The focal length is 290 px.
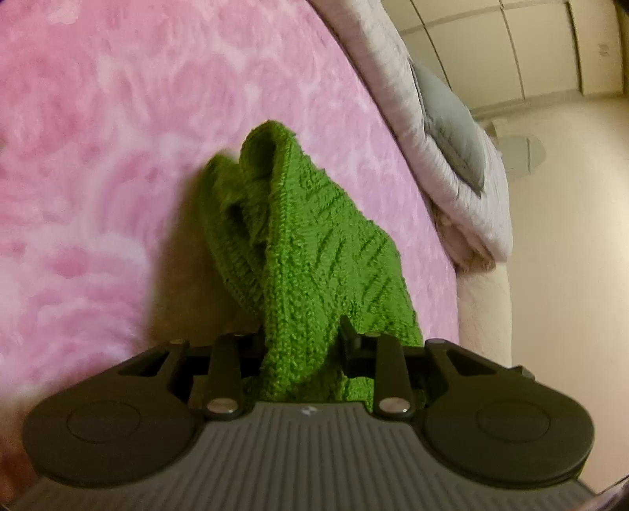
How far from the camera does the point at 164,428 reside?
0.05 metres

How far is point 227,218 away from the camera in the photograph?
16.4 cm

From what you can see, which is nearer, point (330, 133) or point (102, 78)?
point (102, 78)

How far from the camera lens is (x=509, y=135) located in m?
1.74

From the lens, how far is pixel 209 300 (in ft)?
0.63

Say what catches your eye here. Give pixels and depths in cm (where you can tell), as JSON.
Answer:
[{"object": "grey pillow", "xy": [452, 129], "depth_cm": 78.0}, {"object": "pink flowered blanket", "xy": [98, 157], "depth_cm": 13.5}, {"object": "green knitted garment", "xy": [315, 243]}, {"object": "rolled white quilt", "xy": [452, 188], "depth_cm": 87.2}]

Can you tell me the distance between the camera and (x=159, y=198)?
0.561 feet

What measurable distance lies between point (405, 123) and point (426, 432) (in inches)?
30.76

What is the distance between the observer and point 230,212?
163 millimetres

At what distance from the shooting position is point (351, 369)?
0.325 feet

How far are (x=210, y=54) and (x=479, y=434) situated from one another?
32.2cm

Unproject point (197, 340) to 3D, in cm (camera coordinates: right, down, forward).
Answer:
(-7.2, 5.8, 17.7)

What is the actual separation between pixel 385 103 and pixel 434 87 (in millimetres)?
360

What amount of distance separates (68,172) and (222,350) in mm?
131

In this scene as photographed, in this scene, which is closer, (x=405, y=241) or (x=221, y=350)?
(x=221, y=350)

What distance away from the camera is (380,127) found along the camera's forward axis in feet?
2.17

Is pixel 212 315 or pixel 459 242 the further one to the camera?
pixel 459 242

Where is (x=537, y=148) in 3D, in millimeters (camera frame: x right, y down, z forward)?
(1662, -744, 1549)
